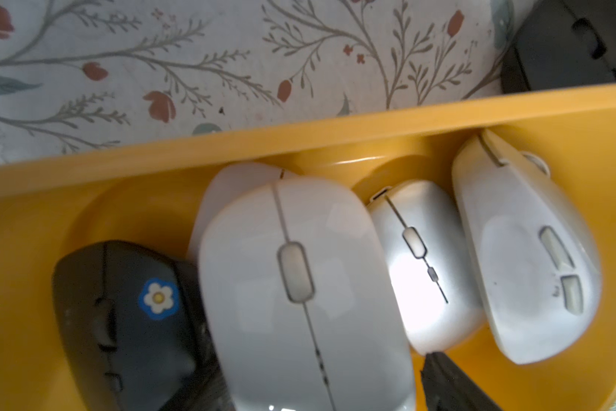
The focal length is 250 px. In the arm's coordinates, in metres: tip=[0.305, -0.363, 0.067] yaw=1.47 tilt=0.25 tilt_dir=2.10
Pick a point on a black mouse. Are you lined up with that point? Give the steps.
Black mouse: at (579, 42)
Spot straight below the gripper: (306, 287)
Offset right in the image ≈ 0.117 m
Offset up in the image ≈ 0.111 m
Image right, in the arm's axes = (cos(yaw), sin(yaw)) = (cos(1.47), sin(1.47)) = (0.101, 0.995)
Image up, in the arm's axes = (-sin(yaw), cos(yaw)) = (-0.995, 0.101)
Move = offset right × image right + offset up × image up = 0.117 × (0.101, 0.995) + 0.111 × (-0.995, 0.101) = (-0.099, 0.128) m
Target = tip + move = (0.305, -0.363) + (-0.099, 0.128) = (0.206, -0.235) m
Distance to move = √((-0.099)² + 0.128²) = 0.162 m
Lined up (within 0.02 m)? 0.162 ≥ 0.02, so no
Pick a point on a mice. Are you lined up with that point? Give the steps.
Mice: at (413, 210)
Spot straight below the gripper: (306, 287)
Offset right in the image ≈ 0.050 m
Offset up in the image ≈ 0.045 m
Image right, in the arm's axes = (cos(yaw), sin(yaw)) = (cos(1.47), sin(1.47)) = (0.101, 0.995)
Image up, in the arm's axes = (-sin(yaw), cos(yaw)) = (-0.995, 0.101)
Move = offset right × image right + offset up × image up = 0.050 × (0.101, 0.995) + 0.045 × (-0.995, 0.101) = (-0.040, 0.054) m
Target = tip + move = (0.305, -0.363) + (-0.040, 0.054) = (0.265, -0.309) m
Distance to move = √((-0.040)² + 0.054²) = 0.067 m
Lined up (within 0.02 m)? 0.067 ≥ 0.02, so no
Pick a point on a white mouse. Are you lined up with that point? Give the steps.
White mouse: at (532, 246)
Spot straight below the gripper: (306, 287)
Offset right in the image ≈ 0.073 m
Offset up in the image ≈ 0.043 m
Image right, in the arm's axes = (cos(yaw), sin(yaw)) = (cos(1.47), sin(1.47)) = (0.101, 0.995)
Image up, in the arm's axes = (-sin(yaw), cos(yaw)) = (-0.995, 0.101)
Move = offset right × image right + offset up × image up = 0.073 × (0.101, 0.995) + 0.043 × (-0.995, 0.101) = (-0.035, 0.077) m
Target = tip + move = (0.305, -0.363) + (-0.035, 0.077) = (0.270, -0.286) m
Distance to move = √((-0.035)² + 0.077²) = 0.085 m
Lined up (within 0.02 m)? 0.085 ≥ 0.02, so no
